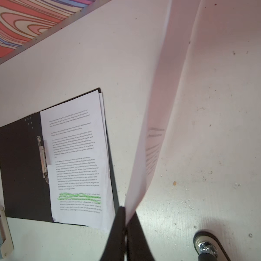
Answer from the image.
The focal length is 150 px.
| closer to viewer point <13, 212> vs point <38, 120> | Point <38, 120>. |
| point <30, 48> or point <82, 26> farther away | Point <30, 48>. |
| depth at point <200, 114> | 25.9 cm. |
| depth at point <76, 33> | 36.9 cm. |
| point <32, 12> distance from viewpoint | 37.8 cm. |
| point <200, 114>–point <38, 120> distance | 43.3 cm. |
